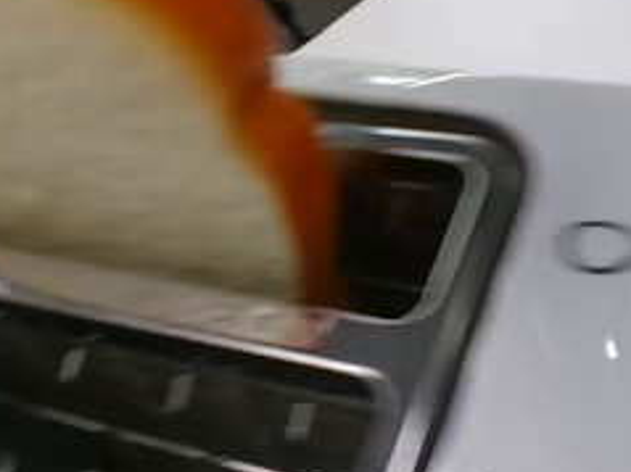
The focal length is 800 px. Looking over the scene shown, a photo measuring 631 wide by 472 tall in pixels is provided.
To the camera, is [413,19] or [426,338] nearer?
[426,338]

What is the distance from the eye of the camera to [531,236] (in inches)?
5.39

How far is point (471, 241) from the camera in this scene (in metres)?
0.141

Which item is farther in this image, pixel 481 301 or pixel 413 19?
pixel 413 19

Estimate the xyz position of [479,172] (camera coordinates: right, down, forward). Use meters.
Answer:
(0.031, -0.012, 0.149)

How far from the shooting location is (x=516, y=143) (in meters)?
0.151

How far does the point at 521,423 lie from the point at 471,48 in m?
0.438

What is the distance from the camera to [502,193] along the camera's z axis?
14.5 cm

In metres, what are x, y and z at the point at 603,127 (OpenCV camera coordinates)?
(0.054, -0.020, 0.148)

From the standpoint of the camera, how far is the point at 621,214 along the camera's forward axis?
0.135m

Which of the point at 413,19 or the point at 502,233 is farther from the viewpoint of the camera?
the point at 413,19

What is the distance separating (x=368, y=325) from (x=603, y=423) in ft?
0.131

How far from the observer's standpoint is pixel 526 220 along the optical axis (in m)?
0.139

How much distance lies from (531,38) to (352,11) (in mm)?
133

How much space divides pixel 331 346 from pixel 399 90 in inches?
2.40

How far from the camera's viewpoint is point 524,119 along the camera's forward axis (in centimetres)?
15.3

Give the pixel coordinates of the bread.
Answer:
[99,122]

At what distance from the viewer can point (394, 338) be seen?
13.2cm
